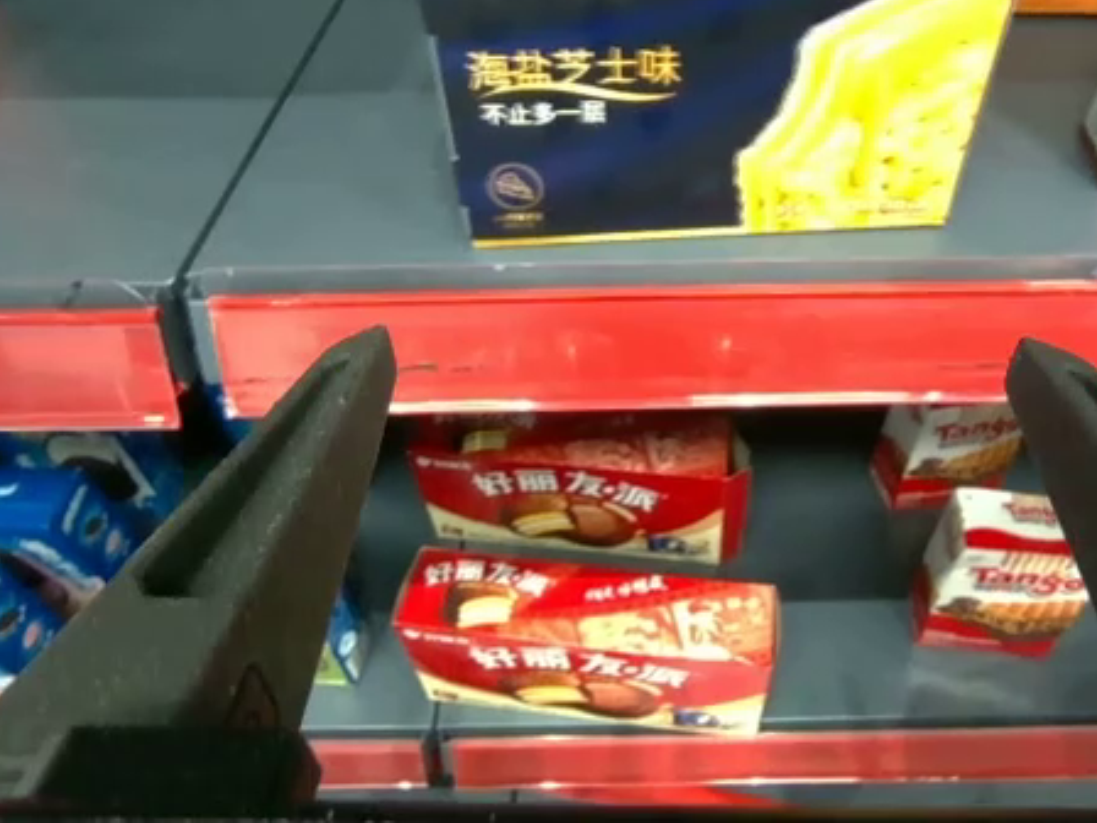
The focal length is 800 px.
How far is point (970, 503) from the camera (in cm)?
54.1
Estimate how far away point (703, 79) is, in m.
0.23
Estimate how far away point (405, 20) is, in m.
0.39
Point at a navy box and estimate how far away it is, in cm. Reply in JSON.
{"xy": [728, 77], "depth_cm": 23.2}
